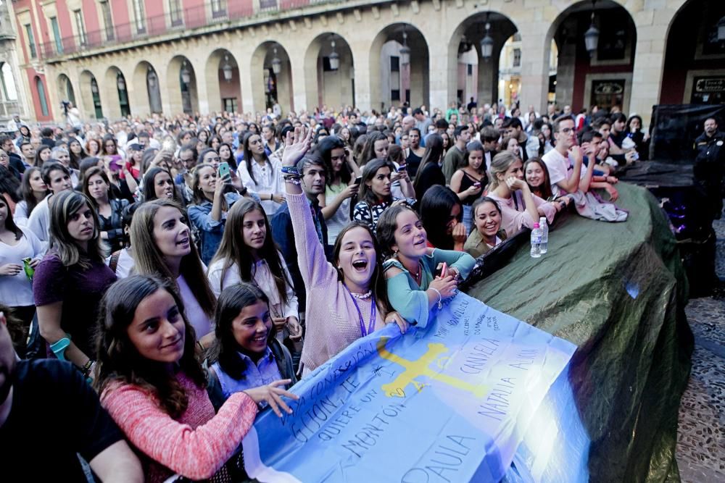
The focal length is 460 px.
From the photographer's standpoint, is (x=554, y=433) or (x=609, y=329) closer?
(x=554, y=433)

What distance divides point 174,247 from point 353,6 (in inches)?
698

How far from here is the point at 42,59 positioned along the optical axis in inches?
1328

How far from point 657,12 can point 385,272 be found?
14.5 m

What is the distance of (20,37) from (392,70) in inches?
1208

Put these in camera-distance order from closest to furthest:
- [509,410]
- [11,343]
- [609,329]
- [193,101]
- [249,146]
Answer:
[11,343], [509,410], [609,329], [249,146], [193,101]

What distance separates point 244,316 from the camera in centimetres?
208

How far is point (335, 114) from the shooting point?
18.5 meters

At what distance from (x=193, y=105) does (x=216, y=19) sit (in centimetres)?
1025

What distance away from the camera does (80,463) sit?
1411mm

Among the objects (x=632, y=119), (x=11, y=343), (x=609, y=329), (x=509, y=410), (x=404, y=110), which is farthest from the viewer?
(x=404, y=110)

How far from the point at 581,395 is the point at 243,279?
2000 mm

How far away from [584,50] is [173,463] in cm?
2093

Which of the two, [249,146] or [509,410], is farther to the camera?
[249,146]

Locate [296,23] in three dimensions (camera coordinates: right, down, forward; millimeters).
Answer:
(-2841, -9449, 19781)

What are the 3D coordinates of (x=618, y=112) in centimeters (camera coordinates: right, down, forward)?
(626, -316, 1120)

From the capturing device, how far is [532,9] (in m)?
14.7

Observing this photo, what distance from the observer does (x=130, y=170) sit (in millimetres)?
6836

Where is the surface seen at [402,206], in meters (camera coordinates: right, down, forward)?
(0.24, -0.21, 2.68)

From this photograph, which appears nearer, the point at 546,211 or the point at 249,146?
the point at 546,211

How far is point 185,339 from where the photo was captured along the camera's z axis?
178 cm

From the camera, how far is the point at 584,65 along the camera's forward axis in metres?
18.4

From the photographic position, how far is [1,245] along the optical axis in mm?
3266
